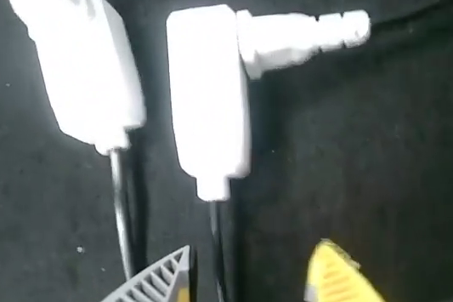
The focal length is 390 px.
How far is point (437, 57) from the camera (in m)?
0.122
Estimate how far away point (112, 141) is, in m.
0.139
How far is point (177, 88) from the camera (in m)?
0.115
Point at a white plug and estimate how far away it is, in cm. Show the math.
Pixel: (90, 75)
Edges: (45, 82), (130, 49)
Apparent size = sqrt((130 - 45)^2 + (82 - 49)^2) = 91 px
Physical size: about 3.2 cm
Depth = focal length * physical size / apparent size = 390 * 3.2 / 91 = 13.7 cm
